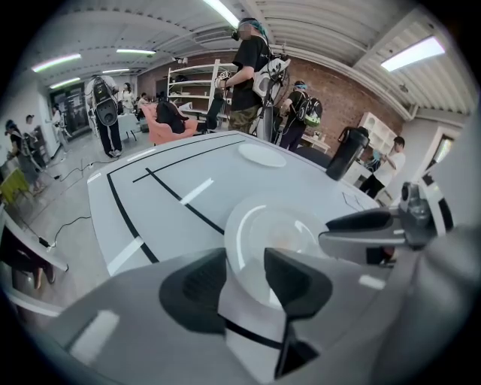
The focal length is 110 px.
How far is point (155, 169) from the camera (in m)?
0.19
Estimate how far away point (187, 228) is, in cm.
12.8
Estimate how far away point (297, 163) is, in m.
0.37
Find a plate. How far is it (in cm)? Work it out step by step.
Position in the image: (259, 154)
Edge pixels: (238, 147), (286, 163)
Size in pixels = sqrt((286 - 238)**2 + (163 - 147)**2) = 51 px
Physical size ~ 15.6 cm
Distance = focal length * physical size / size in pixels = 110 * 15.6 / 51 = 33.6 cm
